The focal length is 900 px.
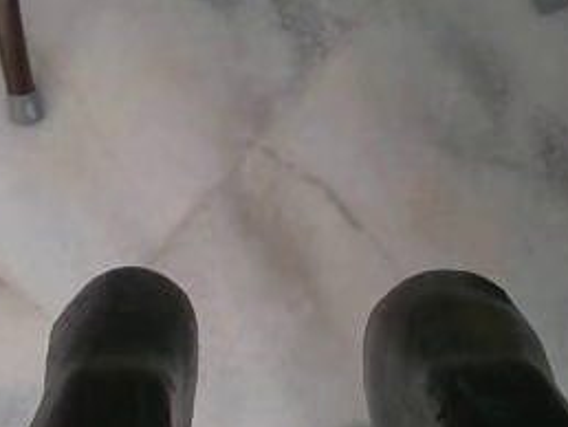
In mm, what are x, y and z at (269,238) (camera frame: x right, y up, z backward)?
(-11, -20, -647)

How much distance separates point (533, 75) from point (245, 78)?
208 mm

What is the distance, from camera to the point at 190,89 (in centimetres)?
66.2

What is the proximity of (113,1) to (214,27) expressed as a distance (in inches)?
3.11

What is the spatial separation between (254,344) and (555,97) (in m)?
0.280

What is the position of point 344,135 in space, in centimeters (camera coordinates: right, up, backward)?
(4.3, 5.5, -65.8)

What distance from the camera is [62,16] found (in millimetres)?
670

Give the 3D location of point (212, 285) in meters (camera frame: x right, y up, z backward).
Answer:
(-0.052, -0.053, -0.641)

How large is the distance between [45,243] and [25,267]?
23 millimetres

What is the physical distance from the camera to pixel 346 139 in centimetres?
65.8

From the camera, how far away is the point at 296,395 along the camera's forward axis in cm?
63.0

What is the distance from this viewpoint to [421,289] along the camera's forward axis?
0.371ft

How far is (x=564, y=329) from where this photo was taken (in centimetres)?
63.9

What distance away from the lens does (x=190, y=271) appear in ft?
2.108

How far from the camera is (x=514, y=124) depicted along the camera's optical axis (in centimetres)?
66.0

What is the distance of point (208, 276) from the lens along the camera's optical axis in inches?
25.29
